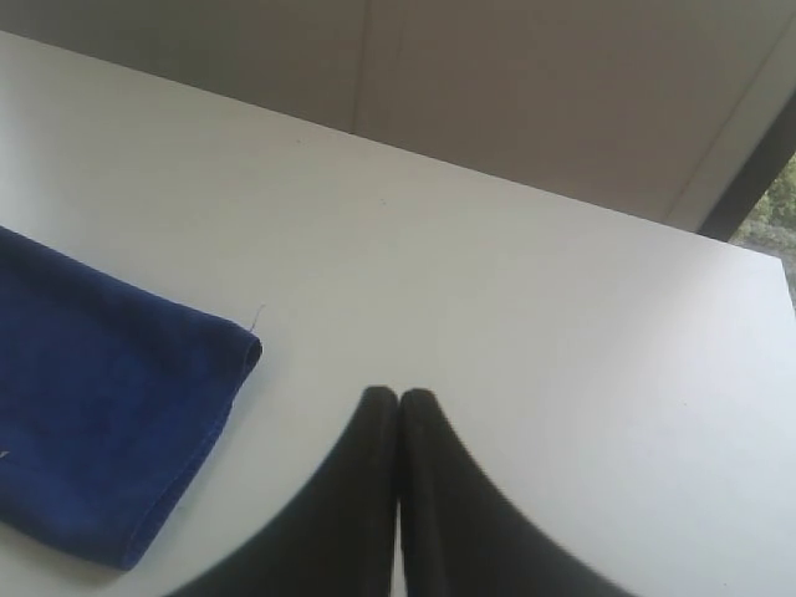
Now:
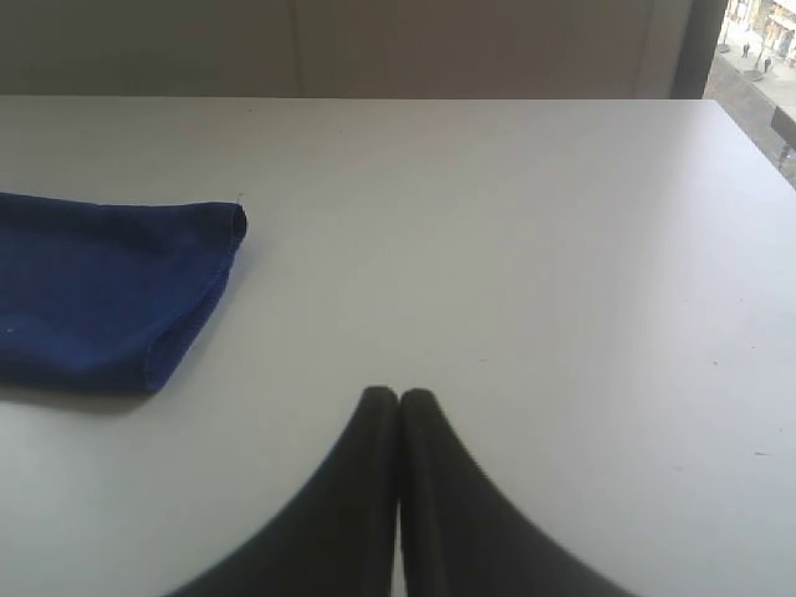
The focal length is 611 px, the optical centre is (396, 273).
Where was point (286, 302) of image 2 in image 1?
[281, 465]
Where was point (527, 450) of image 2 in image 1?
out of view
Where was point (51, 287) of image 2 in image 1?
[55, 390]
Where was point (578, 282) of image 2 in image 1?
[574, 514]
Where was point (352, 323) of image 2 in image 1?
hidden
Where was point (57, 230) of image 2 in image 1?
[73, 301]
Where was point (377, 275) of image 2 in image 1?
hidden
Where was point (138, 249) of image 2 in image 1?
[149, 353]
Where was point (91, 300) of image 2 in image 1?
[90, 419]
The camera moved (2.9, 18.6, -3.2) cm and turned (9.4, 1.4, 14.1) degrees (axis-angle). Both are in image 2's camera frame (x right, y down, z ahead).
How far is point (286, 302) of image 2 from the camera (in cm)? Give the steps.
Same point in image 1: (281, 465)
Lens distortion: small
Without the rotation = (281, 465) rotated by (-9.4, -1.4, -14.1) degrees = (324, 609)
Disparity in y = 609 - 302 = 307 px
Pixels from centre = 609 - 273 = 336 px
Depth = (focal length * move down - pixels from centre * move ahead) / disparity = (611 * 18.6 - 336 * (-3.2)) / 307 = (11364.6 - (-1075.2)) / 307 = 12439.8 / 307 = 40.5 cm
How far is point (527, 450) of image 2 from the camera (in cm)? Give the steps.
Same point in image 1: out of view, so can't triangulate
Estimated depth: about 30.5 cm
